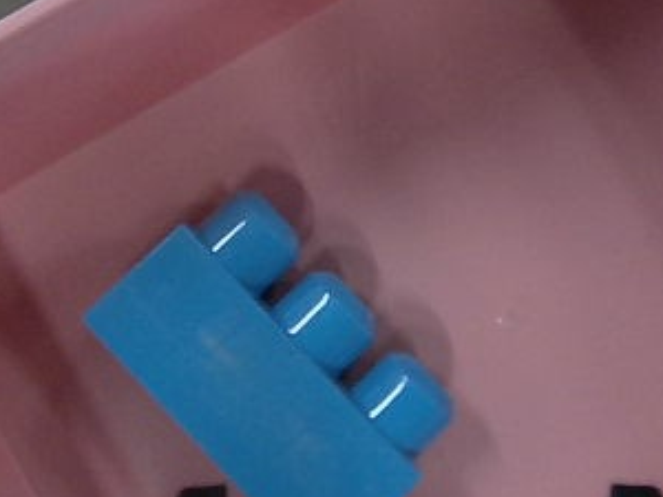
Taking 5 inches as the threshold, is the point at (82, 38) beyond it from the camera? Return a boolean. true
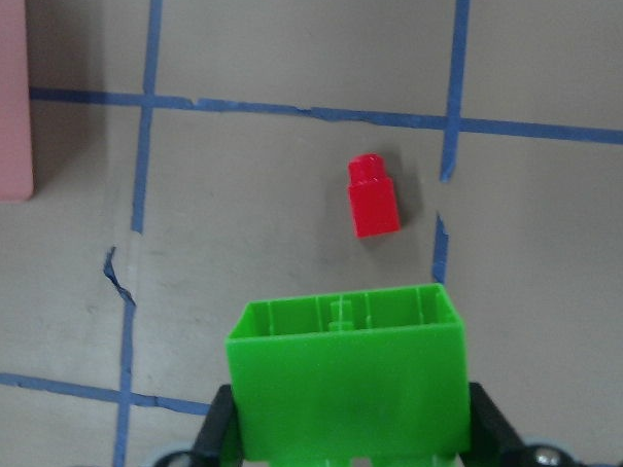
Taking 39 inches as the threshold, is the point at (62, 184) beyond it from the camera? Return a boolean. false
